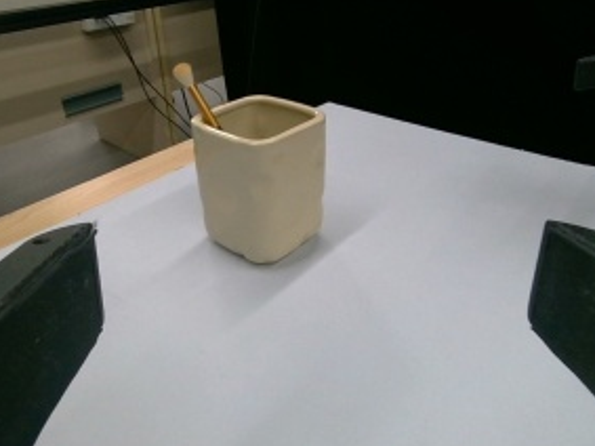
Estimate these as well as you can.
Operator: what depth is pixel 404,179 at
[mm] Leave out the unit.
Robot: 478
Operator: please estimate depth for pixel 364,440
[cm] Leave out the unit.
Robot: 24.2
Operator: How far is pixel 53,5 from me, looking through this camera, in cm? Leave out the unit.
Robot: 96.7
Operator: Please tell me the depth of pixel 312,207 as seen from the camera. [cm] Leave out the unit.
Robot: 36.3
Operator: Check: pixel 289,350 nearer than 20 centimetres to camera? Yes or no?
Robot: No.
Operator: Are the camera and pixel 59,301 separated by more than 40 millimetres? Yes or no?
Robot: Yes.
